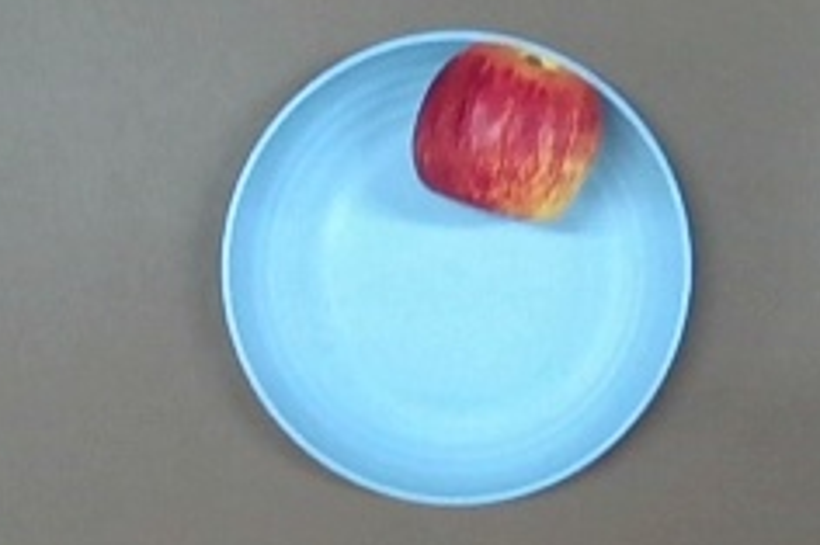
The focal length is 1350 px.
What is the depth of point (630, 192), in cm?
57.6
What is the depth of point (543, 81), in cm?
51.8
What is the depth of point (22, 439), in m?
0.61
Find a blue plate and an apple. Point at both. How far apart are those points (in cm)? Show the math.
Blue plate: pixel (449, 352), depth ≈ 59.4 cm
Apple: pixel (509, 119), depth ≈ 51.2 cm
Offset in the image plane ≈ 8.4 cm
Depth offset = 59.4 - 51.2 = 8.2 cm
Total distance = √(offset in the image plane² + depth offset²) = √(8.4² + 8.2²) = 11.7 cm
